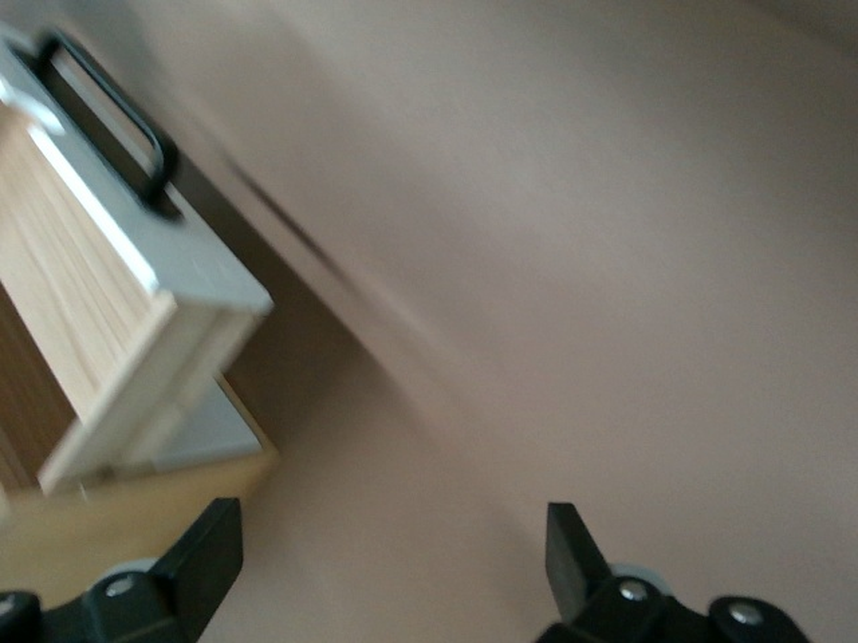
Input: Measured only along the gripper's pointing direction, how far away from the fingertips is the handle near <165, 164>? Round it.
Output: 17 cm
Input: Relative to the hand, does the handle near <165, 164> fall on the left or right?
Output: left
